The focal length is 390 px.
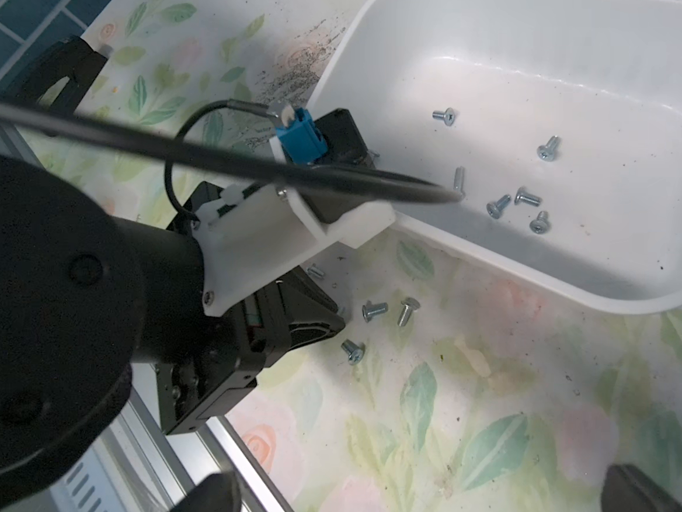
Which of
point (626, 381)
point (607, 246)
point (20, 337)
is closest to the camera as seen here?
point (20, 337)

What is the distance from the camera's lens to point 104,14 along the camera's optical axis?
1.832 feet

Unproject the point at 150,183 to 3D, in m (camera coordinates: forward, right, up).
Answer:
(0.414, -0.176, 0.065)

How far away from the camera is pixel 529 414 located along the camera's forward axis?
0.706 feet

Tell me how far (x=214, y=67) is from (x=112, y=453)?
33.8cm

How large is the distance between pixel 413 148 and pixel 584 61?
12.8 centimetres

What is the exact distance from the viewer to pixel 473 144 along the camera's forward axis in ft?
0.91

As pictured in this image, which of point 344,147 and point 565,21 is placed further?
point 565,21

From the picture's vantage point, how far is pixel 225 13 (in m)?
0.45

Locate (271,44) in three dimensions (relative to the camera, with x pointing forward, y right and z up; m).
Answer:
(0.406, -0.064, 0.194)

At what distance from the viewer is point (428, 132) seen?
29.6 centimetres

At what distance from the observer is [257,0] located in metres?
0.44

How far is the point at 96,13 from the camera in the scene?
0.62 meters

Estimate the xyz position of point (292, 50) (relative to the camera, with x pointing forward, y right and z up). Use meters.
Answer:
(0.392, -0.042, 0.183)

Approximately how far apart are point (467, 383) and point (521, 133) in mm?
166

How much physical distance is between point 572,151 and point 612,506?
224 millimetres

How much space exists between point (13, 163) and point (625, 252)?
10.42 inches

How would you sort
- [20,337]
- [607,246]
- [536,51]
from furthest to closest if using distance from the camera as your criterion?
[536,51] > [607,246] > [20,337]

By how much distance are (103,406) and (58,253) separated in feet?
0.11

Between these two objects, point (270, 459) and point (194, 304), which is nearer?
point (194, 304)

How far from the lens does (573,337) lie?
8.47 inches

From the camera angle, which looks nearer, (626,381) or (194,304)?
(194,304)

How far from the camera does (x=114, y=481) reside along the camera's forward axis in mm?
329
